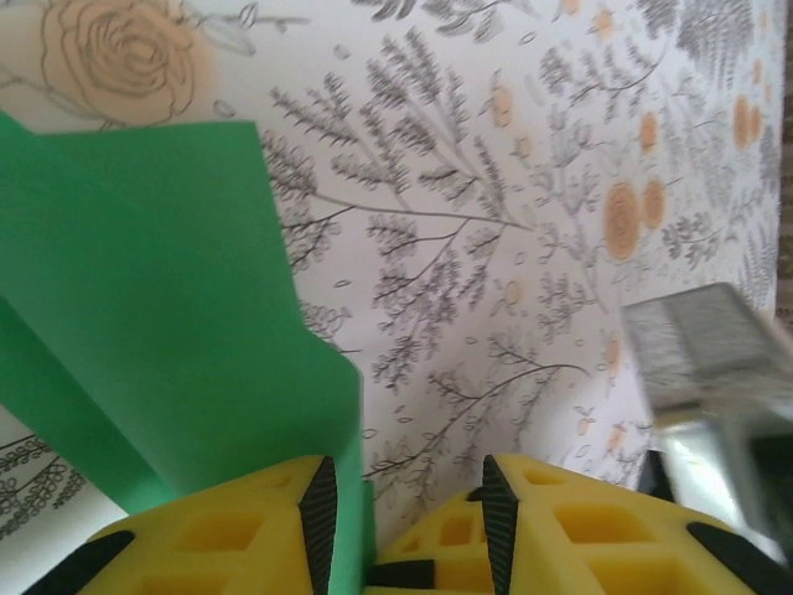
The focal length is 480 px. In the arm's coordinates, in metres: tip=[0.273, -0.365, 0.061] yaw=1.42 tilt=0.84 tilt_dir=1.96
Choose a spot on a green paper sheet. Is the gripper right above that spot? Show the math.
Green paper sheet: at (146, 278)
Where the gripper would land: (296, 426)
Offset right in the image ≈ -0.040 m
Offset up in the image ≈ 0.039 m
Image right, in the arm's axes = (cos(yaw), sin(yaw)) = (cos(1.42), sin(1.42)) = (0.150, 0.989)
Image up, in the arm's axes = (-sin(yaw), cos(yaw)) = (-0.989, 0.150)
Move = offset right · image right + offset up · image up = -0.040 · (0.150, 0.989) + 0.039 · (-0.989, 0.150) = (-0.045, -0.034) m
Goal = tip + move = (0.273, -0.365) + (-0.045, -0.034) = (0.228, -0.399) m
Distance to move = √((-0.045)² + (-0.034)²) = 0.056 m
Lined up (within 0.02 m)? 0.056 ≥ 0.02, so no
